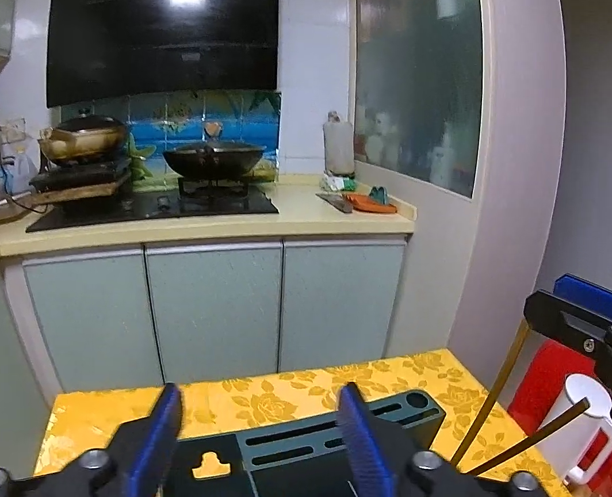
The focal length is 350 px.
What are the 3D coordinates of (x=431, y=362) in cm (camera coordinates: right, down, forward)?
(22.1, 18.6, 56.2)

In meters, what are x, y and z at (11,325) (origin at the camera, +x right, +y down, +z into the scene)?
(-0.840, 0.191, 0.743)

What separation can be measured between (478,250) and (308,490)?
72.9 centimetres

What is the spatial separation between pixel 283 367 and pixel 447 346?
1.703 ft

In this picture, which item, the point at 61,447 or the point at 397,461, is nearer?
the point at 397,461

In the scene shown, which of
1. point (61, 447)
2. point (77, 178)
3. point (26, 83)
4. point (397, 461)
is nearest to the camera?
point (397, 461)

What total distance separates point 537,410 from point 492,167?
1.939ft

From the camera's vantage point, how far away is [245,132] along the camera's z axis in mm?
1343

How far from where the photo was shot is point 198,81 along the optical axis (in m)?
1.114

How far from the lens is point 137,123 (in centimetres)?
120.5

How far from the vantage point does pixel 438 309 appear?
910 millimetres

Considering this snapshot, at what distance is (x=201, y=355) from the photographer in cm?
98.9

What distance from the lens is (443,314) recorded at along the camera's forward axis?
2.921 feet

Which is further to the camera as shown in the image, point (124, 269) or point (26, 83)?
point (26, 83)

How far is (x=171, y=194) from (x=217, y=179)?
188 millimetres

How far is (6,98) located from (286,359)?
1.515m

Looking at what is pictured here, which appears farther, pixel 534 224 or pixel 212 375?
pixel 212 375

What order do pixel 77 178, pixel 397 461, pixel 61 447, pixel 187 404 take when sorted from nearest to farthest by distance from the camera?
pixel 397 461 → pixel 61 447 → pixel 187 404 → pixel 77 178

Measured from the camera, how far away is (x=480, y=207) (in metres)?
0.748

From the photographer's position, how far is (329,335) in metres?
1.089

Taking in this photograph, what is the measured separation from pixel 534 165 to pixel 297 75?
37.36 inches

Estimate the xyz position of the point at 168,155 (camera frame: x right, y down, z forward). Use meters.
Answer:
(-0.401, -0.292, 0.985)

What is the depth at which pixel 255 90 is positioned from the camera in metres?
1.297
